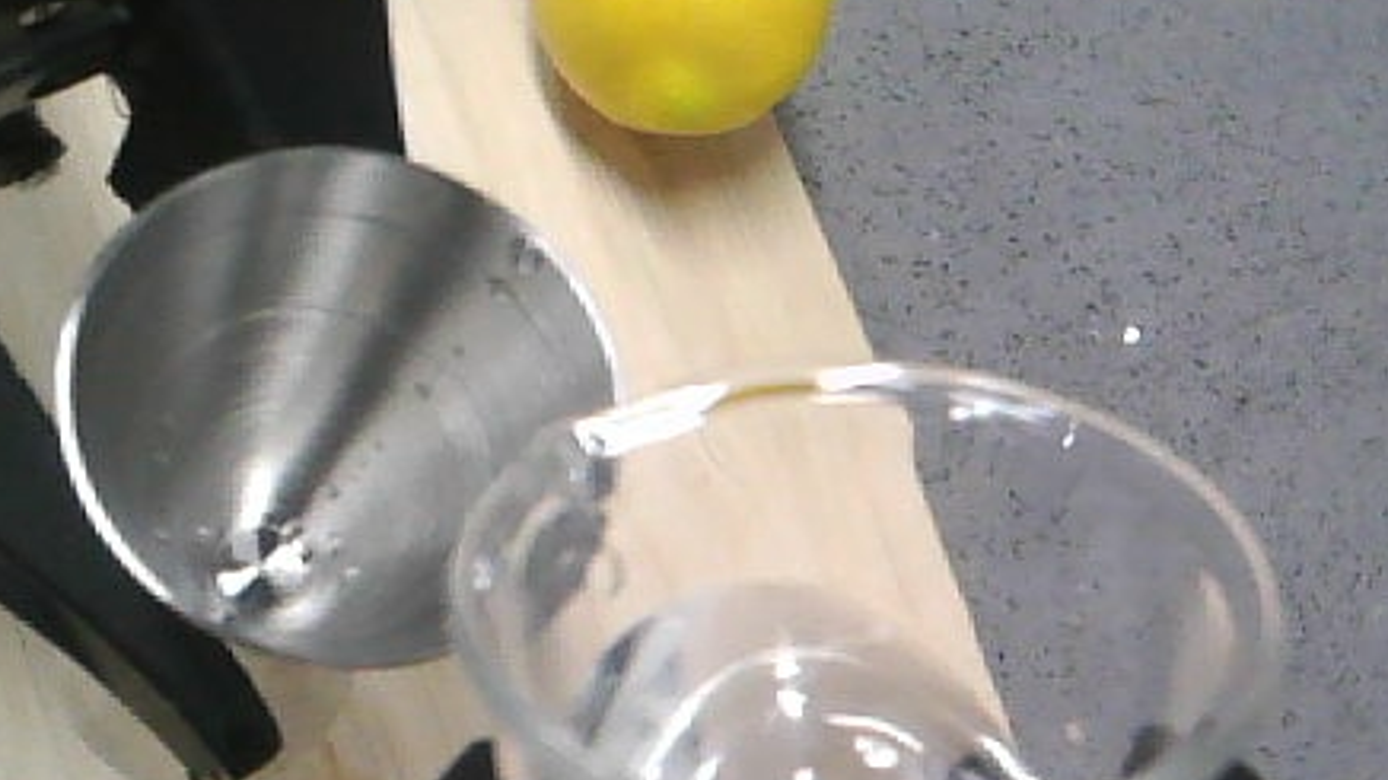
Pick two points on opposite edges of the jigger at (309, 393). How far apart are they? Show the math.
True size ≈ 4.4 cm
Edges: (167, 604), (452, 182)
Apparent size = √((452 − 167)² + (604 − 182)²) = 509 px
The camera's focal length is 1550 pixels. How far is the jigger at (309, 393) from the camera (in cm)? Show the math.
Distance from the camera = focal length × true size ÷ apparent size = 1550 × 4.4 ÷ 509 = 13.4 cm
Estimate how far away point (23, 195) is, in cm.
29.3
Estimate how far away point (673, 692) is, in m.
0.155
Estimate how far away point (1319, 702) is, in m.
0.425
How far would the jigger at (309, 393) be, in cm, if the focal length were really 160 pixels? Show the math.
Distance from the camera = focal length × true size ÷ apparent size = 160 × 4.4 ÷ 509 = 1.4 cm
